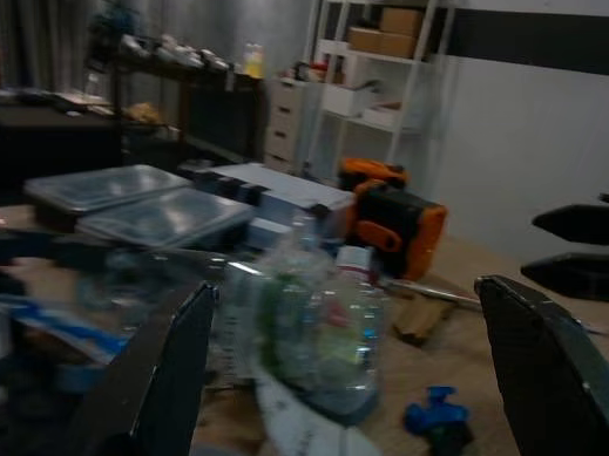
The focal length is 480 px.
Tell me the distance between the camera and the spot at (218, 409). [centimetres]
28.8 cm
Tell me the distance between the camera and the spot at (1, 385). [centimetres]
22.2 cm
Tell me the distance between the camera and the spot at (533, 329). [centimetres]
8.3 cm
Tell me the distance between the camera and the spot at (11, 396). [centimetres]
22.0 cm
Tell me the distance between the camera and the spot at (174, 232). [centimetres]
43.2 cm
Tell me the distance between the camera and the spot at (364, 347). [centimetres]
28.6 cm
